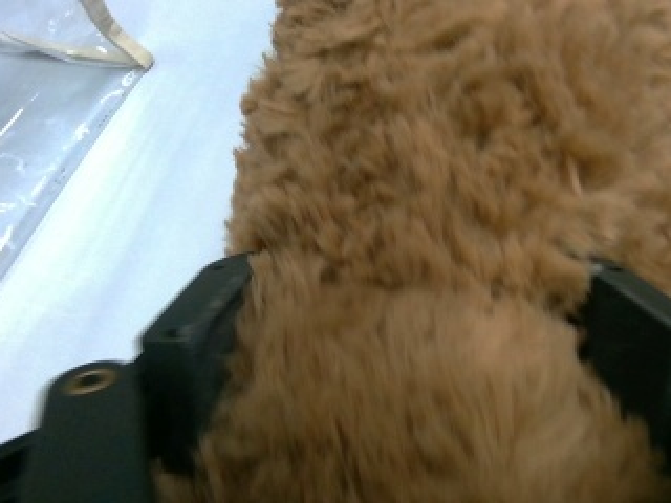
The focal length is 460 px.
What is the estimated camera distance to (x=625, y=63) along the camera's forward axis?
0.094 metres

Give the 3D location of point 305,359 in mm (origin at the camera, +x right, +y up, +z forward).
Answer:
(-5, -18, 76)

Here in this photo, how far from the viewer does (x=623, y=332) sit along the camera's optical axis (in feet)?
0.236

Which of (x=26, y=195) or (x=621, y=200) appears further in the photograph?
(x=26, y=195)

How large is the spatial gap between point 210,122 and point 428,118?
182 millimetres

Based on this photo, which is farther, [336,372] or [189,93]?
[189,93]

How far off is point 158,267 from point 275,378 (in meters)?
0.159

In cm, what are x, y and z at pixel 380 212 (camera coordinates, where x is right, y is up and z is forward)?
(0.9, 0.7, 8.8)

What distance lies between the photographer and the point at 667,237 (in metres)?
0.088

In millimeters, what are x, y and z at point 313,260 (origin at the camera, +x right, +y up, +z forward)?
(-4, -2, 88)

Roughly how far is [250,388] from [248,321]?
0.040ft

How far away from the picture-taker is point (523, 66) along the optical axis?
106 millimetres

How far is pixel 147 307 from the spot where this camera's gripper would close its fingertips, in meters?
0.139

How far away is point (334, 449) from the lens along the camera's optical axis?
0.068 meters

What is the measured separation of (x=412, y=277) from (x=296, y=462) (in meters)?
0.036

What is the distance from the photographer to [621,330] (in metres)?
0.072

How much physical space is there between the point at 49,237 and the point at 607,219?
238mm

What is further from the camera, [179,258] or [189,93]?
[189,93]

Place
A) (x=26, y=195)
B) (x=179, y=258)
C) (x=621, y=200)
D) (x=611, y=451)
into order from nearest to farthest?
(x=611, y=451), (x=621, y=200), (x=179, y=258), (x=26, y=195)

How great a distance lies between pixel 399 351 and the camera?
0.240 ft

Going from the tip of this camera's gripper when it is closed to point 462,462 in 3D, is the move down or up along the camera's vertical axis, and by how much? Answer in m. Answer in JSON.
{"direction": "down", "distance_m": 0.023}

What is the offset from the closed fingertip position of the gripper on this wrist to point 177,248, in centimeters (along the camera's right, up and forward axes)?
(-9.2, 0.9, 10.8)

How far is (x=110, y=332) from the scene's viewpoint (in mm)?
202

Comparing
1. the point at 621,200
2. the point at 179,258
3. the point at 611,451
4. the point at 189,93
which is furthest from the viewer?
the point at 189,93

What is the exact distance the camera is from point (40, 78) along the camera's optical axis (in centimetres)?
28.3

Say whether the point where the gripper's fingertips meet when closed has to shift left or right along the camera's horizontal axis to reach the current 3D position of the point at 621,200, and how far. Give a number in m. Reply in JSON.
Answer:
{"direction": "right", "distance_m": 0.040}
